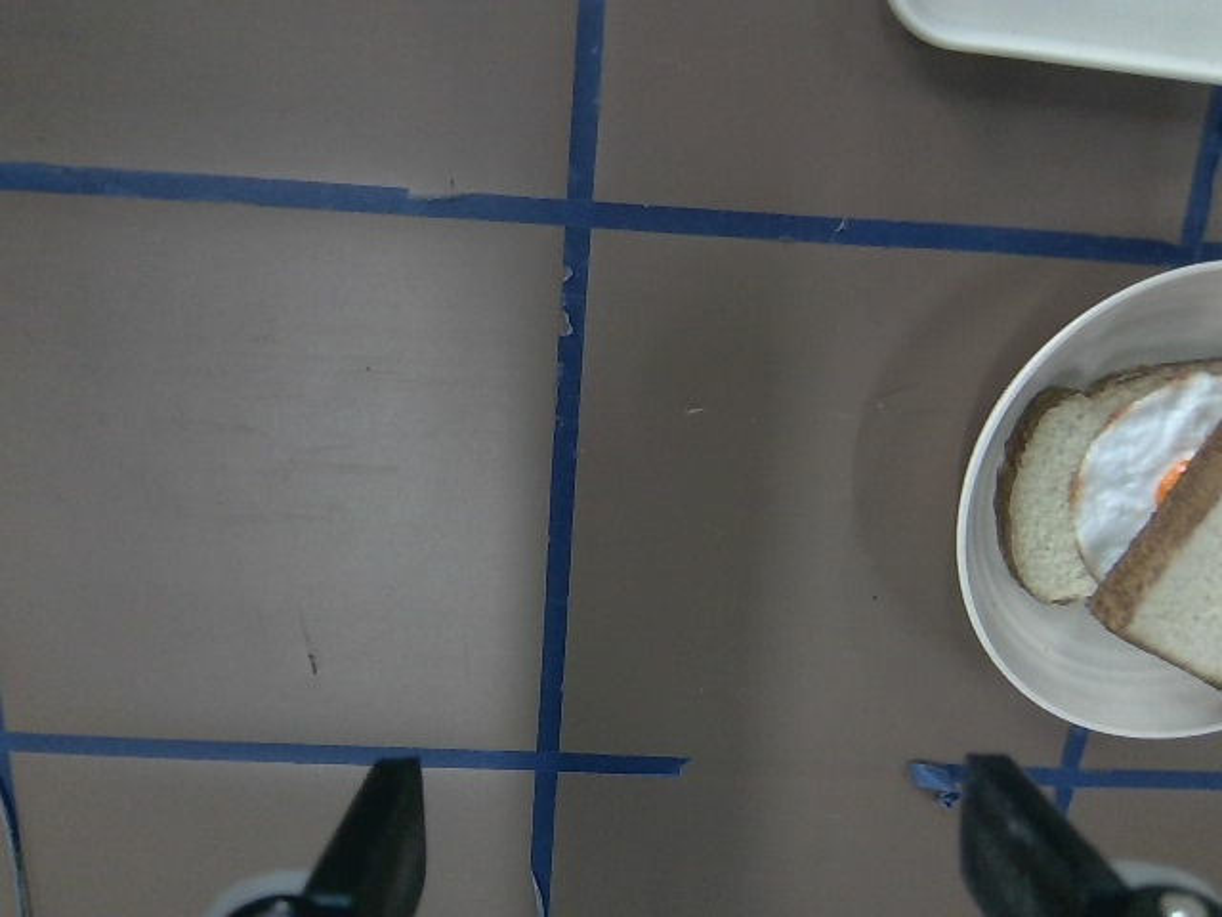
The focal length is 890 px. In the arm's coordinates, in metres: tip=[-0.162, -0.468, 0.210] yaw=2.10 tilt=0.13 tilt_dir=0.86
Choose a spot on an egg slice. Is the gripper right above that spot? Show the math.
Egg slice: at (1148, 444)
Spot straight below the gripper: (627, 482)
Gap right in the picture ≈ 0.201 m
Gap up in the picture ≈ 0.017 m
Picture right, in the arm's axes = (cos(yaw), sin(yaw)) = (cos(2.10), sin(2.10)) = (-0.505, 0.863)
Picture up, in the arm's axes = (-sin(yaw), cos(yaw)) = (-0.863, -0.505)
Move = gap right × picture right + gap up × picture up = 0.201 × (-0.505, 0.863) + 0.017 × (-0.863, -0.505) = (-0.116, 0.165) m
Target = tip + move = (-0.162, -0.468) + (-0.116, 0.165) = (-0.278, -0.303) m
Length of the move = √((-0.116)² + 0.165²) = 0.202 m
Lined up (within 0.02 m)? 0.202 ≥ 0.02, so no
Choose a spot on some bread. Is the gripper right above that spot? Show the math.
Bread: at (1159, 597)
Spot straight below the gripper: (627, 482)
Gap right in the picture ≈ 0.200 m
Gap up in the picture ≈ -0.038 m
Picture right, in the arm's axes = (cos(yaw), sin(yaw)) = (cos(2.10), sin(2.10)) = (-0.505, 0.863)
Picture up, in the arm's axes = (-sin(yaw), cos(yaw)) = (-0.863, -0.505)
Move = gap right × picture right + gap up × picture up = 0.200 × (-0.505, 0.863) + (-0.038) × (-0.863, -0.505) = (-0.068, 0.192) m
Target = tip + move = (-0.162, -0.468) + (-0.068, 0.192) = (-0.230, -0.276) m
Length of the move = √((-0.068)² + 0.192²) = 0.204 m
Lined up (within 0.02 m)? 0.204 ≥ 0.02, so no
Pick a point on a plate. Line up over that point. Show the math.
Plate: at (1093, 679)
Spot straight below the gripper: (627, 482)
Gap right in the picture ≈ 0.201 m
Gap up in the picture ≈ -0.092 m
Picture right, in the arm's axes = (cos(yaw), sin(yaw)) = (cos(2.10), sin(2.10)) = (-0.505, 0.863)
Picture up, in the arm's axes = (-sin(yaw), cos(yaw)) = (-0.863, -0.505)
Move = gap right × picture right + gap up × picture up = 0.201 × (-0.505, 0.863) + (-0.092) × (-0.863, -0.505) = (-0.022, 0.220) m
Target = tip + move = (-0.162, -0.468) + (-0.022, 0.220) = (-0.184, -0.248) m
Length of the move = √((-0.022)² + 0.220²) = 0.221 m
Lined up before the move (within 0.02 m)? 0.221 ≥ 0.02, so no
